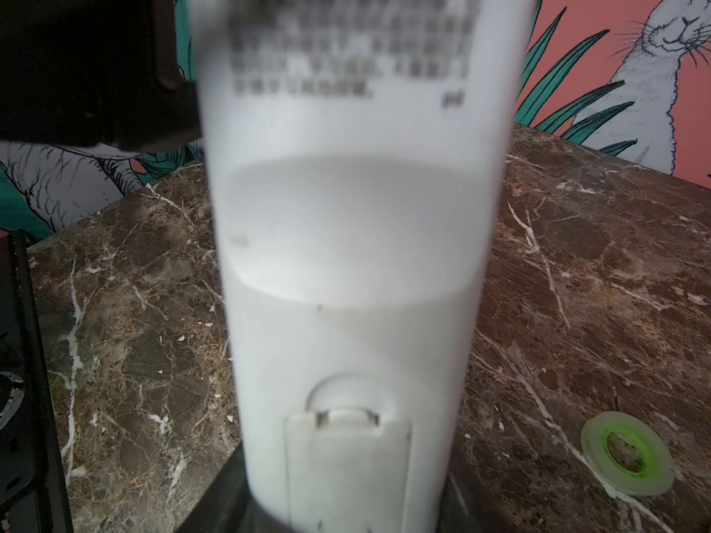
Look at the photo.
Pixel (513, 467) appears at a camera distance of 23.1 centimetres.
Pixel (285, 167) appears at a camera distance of 4.5 centimetres.
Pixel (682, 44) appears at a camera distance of 37.4 centimetres.
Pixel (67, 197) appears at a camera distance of 49.0 centimetres.
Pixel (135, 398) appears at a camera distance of 28.5 centimetres.
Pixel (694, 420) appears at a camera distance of 24.2 centimetres.
